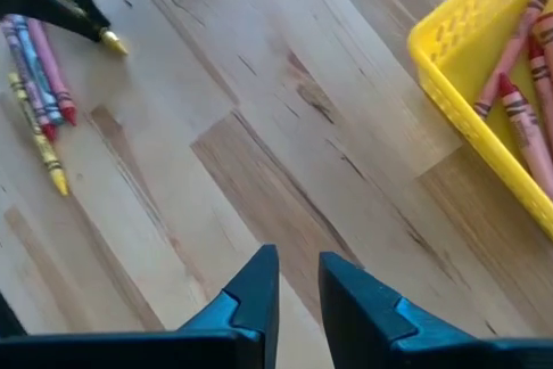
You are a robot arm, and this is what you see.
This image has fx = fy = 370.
the yellow bin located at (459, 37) offset from the fingertips along pointing direction (centimeters)	11.3
fingertip-nearest of the yellow crayon located at (54, 166), the pink-red crayon located at (506, 63)	pink-red crayon
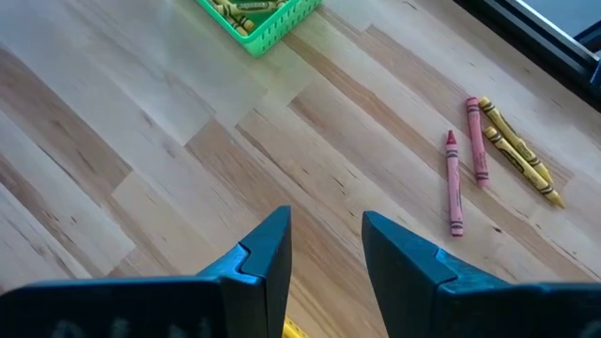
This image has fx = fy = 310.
the yellow crayon located at (486, 107) offset from the fingertips along pointing direction (centimeters)	17.6
